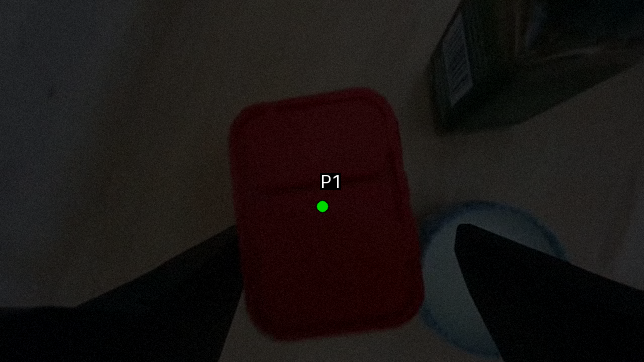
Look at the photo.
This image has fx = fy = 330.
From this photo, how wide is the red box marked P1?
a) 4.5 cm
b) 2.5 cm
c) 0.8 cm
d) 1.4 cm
a
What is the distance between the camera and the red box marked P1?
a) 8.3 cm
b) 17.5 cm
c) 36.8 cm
a
